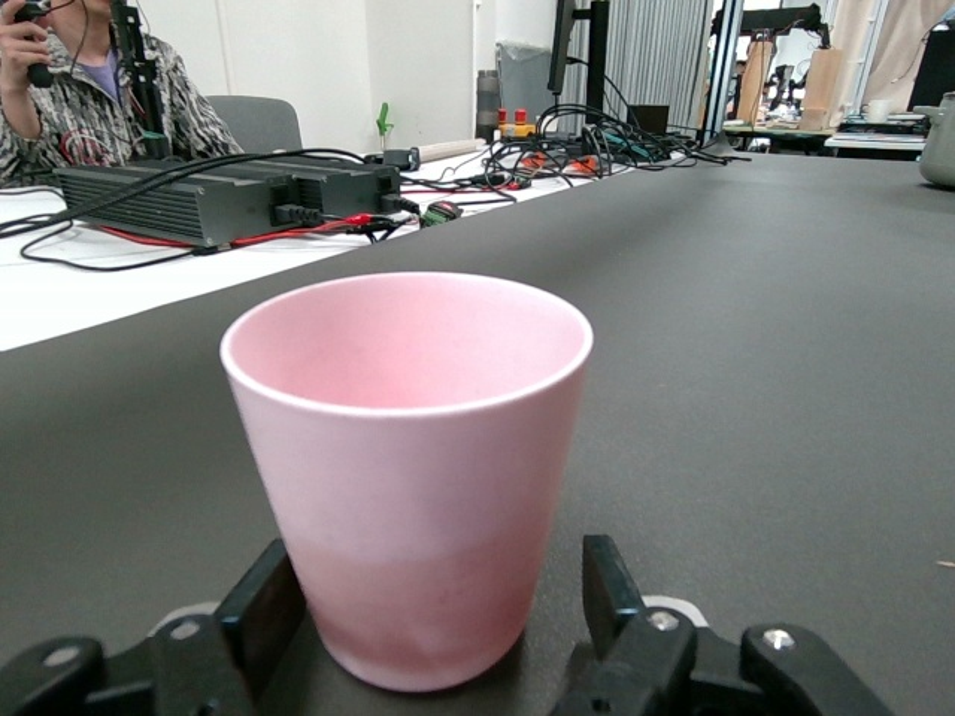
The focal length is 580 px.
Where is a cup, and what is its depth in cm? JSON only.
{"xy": [442, 510], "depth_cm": 10.1}
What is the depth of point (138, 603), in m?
0.156
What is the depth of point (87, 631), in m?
0.148
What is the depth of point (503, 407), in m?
0.094
